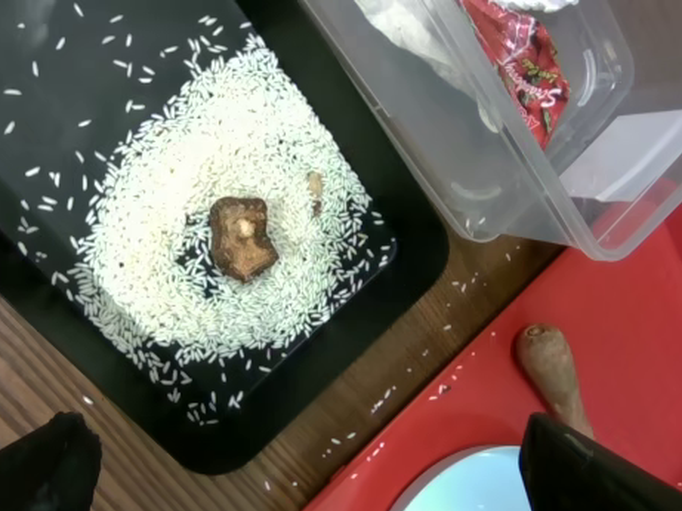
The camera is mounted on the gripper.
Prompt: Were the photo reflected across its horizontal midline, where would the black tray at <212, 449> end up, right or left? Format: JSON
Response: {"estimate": "left"}

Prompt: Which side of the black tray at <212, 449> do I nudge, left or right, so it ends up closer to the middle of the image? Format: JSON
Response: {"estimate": "left"}

